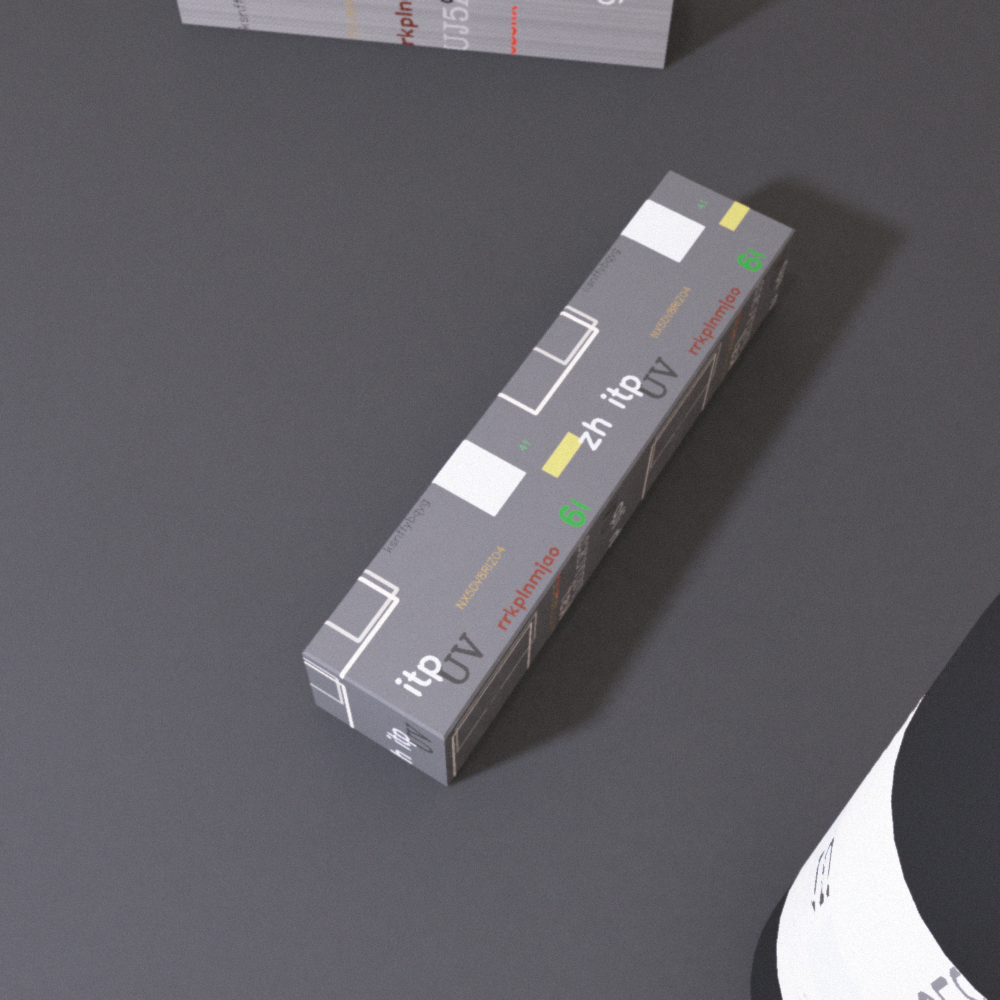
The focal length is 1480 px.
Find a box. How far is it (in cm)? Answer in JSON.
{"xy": [547, 479], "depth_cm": 40.8}
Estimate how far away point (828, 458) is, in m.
0.46
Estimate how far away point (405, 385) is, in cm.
46.8
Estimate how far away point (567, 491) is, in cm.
40.6
